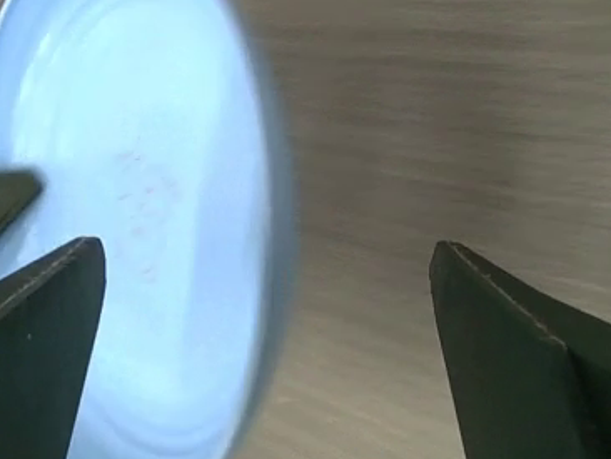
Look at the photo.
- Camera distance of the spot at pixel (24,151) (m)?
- around 0.283 m
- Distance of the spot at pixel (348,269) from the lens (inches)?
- around 14.2 in
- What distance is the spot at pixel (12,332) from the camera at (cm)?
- around 10.0 cm
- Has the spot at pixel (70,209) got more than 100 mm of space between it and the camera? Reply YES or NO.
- YES
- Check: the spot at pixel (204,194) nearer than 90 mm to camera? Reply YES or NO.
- NO
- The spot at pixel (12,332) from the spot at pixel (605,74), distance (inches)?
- around 10.9 in
